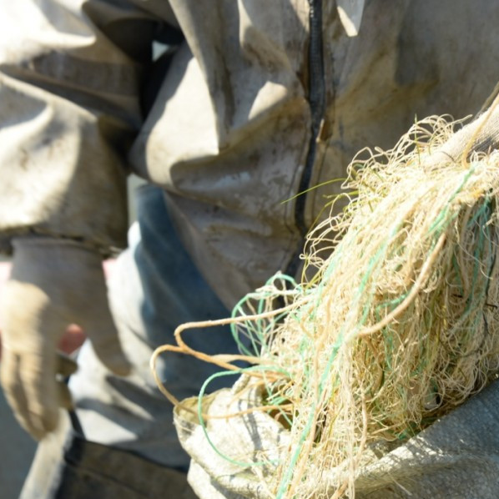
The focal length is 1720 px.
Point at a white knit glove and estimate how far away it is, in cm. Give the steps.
Position in the image: (42, 325)
Opposite edges: (34, 438), (64, 241)
Apparent size = sqrt((64 - 34)^2 + (438 - 241)^2) = 199 px
Real size: about 20.2 cm
Depth = focal length * real size / apparent size = 1720 * 20.2 / 199 = 174.6 cm
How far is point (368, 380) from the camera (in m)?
1.36
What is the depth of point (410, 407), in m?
1.38
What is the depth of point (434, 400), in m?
1.40
